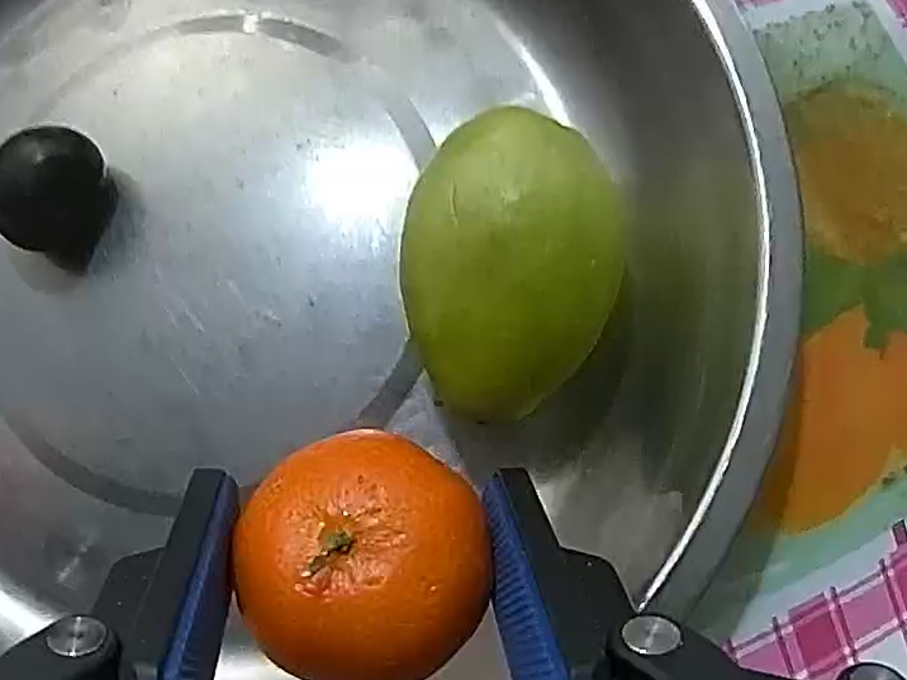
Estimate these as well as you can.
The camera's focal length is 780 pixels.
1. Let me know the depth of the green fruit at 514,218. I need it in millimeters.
120 mm
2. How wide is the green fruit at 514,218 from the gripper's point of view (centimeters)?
3.8 cm
